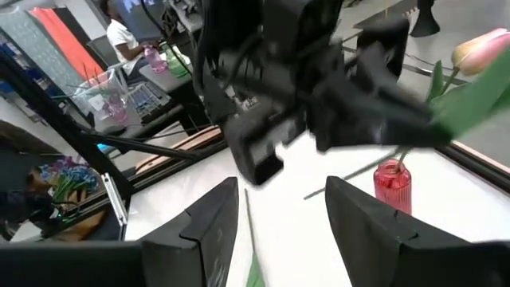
Prompt: Is the pink tulip @ (475, 53) located left or right of the gripper in the camera view?
Response: right

Prompt: If the fingertips moved straight toward the green stem @ (456, 68) and could travel 6.4 in, would they reach it? Write 1 for yes and 0 for no.
Response: 0

Prompt: Would you say the small red ribbed vase @ (392, 179) is closer to the viewer than the green stem @ (456, 68), or farther from the viewer?
Response: farther

Prompt: Which lateral side of the small red ribbed vase @ (392, 179), as seen in the photo, are the fingertips on?
Response: left

Prompt: To get the small red ribbed vase @ (392, 179) onto the green stem @ (456, 68), is the required image direction down or up?
Response: up

